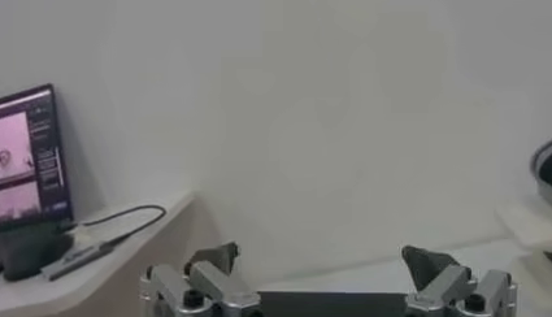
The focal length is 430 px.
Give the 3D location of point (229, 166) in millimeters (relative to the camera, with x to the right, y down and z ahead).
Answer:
(-82, 15, 770)

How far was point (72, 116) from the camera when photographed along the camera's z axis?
81.8 centimetres

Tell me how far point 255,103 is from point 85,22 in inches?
13.35

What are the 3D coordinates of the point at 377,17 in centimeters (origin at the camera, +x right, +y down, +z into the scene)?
(16.2, -22.4, 66.4)

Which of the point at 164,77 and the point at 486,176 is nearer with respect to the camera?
the point at 486,176

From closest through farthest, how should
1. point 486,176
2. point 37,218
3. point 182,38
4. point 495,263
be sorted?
point 495,263, point 486,176, point 182,38, point 37,218

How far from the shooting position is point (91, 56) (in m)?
0.785

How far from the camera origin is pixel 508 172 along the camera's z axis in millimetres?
666

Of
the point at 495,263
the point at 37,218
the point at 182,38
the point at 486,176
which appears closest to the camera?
the point at 495,263

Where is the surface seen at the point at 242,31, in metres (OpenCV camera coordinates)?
(-0.056, -0.212, 0.716)

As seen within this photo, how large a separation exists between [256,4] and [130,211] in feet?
1.308

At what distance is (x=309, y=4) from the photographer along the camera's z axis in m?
0.683

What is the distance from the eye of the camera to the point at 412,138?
2.264ft

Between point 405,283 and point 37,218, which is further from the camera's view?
point 37,218

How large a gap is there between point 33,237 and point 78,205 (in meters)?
0.252

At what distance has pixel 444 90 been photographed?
26.10 inches

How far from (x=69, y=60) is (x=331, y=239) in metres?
0.574

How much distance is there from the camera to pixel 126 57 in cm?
77.1

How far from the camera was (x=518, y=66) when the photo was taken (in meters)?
0.630

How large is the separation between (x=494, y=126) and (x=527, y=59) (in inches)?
4.48

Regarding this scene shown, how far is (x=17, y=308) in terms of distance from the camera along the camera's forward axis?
0.477 m

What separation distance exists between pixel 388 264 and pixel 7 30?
0.808 metres
